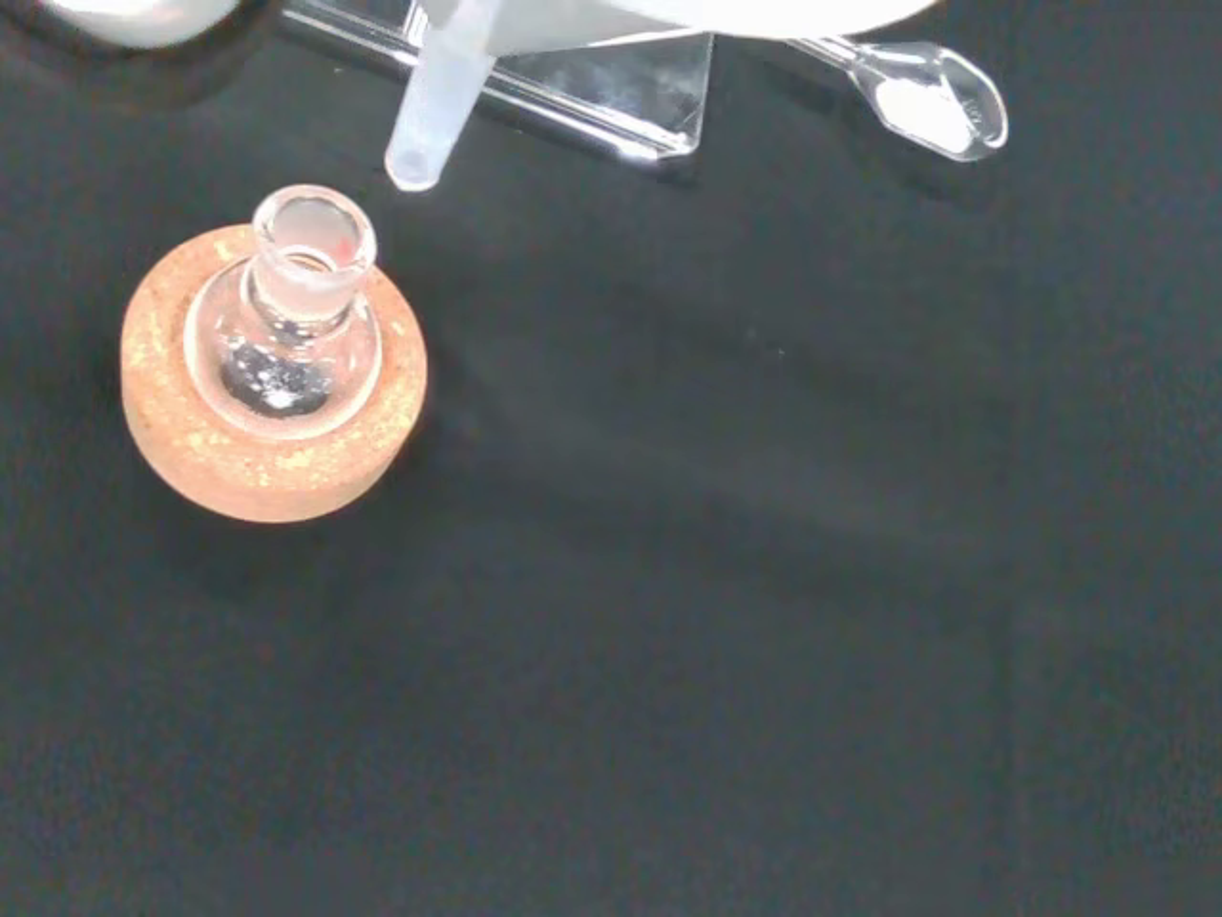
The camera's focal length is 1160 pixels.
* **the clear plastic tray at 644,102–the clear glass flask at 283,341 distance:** 7.5 inches.
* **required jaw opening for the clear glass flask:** 1.8 inches.
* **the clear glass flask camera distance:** 11.5 inches.
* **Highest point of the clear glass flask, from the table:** 3.5 inches.
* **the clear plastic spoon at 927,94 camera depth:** 18.5 inches.
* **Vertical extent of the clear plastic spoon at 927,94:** 0.8 inches.
